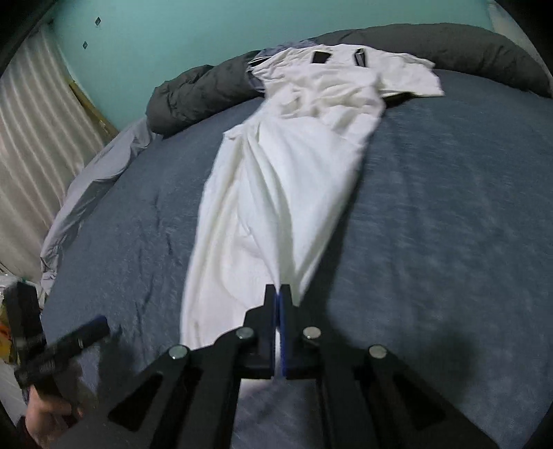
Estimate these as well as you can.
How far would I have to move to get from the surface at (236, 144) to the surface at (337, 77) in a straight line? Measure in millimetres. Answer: Around 255 millimetres
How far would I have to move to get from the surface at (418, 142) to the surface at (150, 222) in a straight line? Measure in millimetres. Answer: Around 475 millimetres
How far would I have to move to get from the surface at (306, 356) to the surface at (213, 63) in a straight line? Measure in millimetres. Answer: Around 1243 millimetres
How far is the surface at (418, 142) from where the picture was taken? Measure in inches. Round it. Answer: Around 9 inches
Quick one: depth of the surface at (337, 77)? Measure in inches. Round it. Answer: Around 13 inches
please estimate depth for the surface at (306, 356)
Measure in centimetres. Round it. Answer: Around 7 centimetres
